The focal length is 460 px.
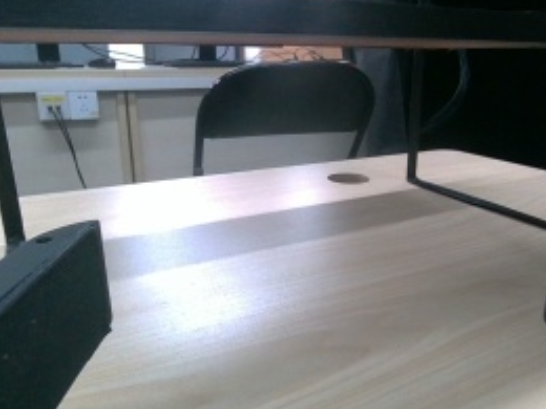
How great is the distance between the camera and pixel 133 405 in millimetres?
195

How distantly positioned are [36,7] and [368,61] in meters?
1.53

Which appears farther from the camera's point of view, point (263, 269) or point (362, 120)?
point (362, 120)

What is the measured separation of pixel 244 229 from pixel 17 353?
33.9 cm

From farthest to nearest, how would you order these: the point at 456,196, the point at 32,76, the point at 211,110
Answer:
the point at 32,76 → the point at 211,110 → the point at 456,196

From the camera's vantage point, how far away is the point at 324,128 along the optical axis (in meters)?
1.16

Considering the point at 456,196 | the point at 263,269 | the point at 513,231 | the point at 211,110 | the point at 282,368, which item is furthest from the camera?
the point at 211,110

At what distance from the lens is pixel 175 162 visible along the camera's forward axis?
1.62 m

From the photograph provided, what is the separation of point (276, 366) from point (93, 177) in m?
1.42

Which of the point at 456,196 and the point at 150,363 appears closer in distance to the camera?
the point at 150,363

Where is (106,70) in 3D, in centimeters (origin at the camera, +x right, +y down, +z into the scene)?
(-53.1, -42.8, 145.4)

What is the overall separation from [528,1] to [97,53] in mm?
1479

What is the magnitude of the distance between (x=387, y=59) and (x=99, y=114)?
961mm

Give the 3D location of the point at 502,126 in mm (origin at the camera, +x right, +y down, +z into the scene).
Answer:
(740, -250, 1450)

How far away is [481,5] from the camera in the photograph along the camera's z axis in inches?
55.29

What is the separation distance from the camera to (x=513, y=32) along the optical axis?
0.30 m

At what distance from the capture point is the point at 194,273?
0.32 metres

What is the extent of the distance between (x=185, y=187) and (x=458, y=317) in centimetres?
35.8

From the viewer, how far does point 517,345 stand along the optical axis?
0.24m

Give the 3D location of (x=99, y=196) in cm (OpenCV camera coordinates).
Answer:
(-19.2, -0.9, 50.7)

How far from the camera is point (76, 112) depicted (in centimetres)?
141.8

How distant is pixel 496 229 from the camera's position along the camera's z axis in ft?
1.33

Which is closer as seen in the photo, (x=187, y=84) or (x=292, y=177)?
(x=292, y=177)
